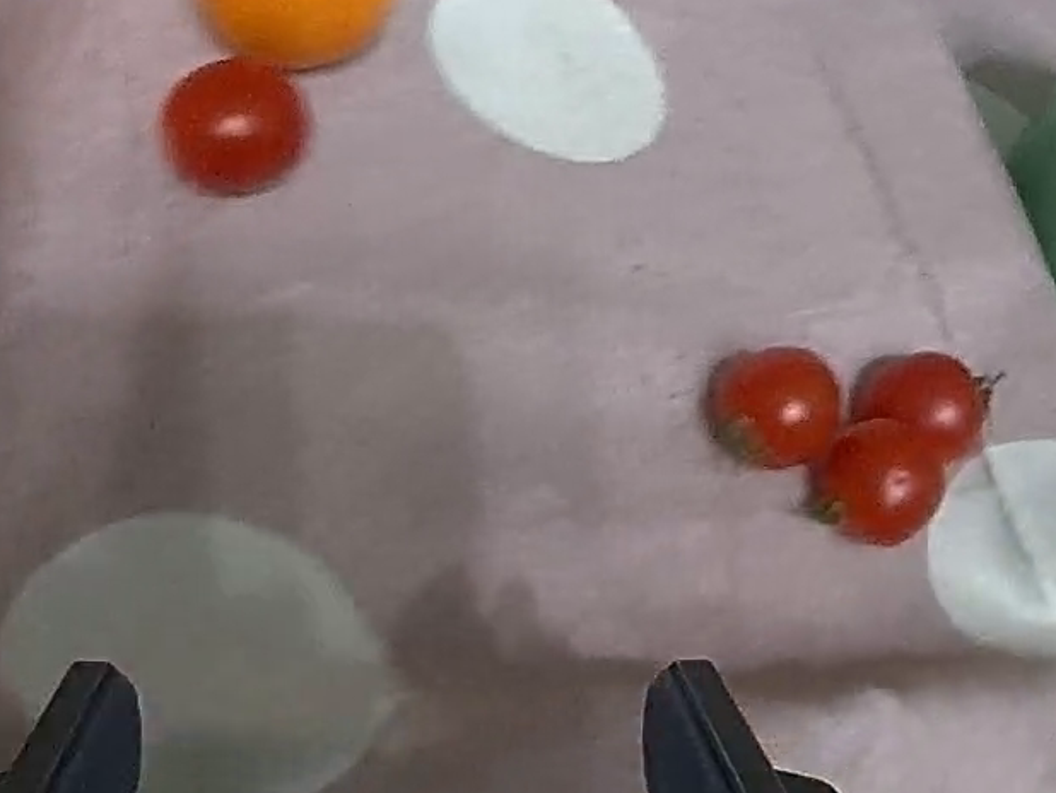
(1) Which way should a virtual pan shift the view, right or left, so that the cherry tomato @ (233, 122) drifts toward the centre?
1) left 2) right
Solution: 1
(2) Suppose the lens faces south horizontally: is the cherry tomato @ (233, 122) more to the east or west of the image centre?
1) west 2) east
Solution: 2
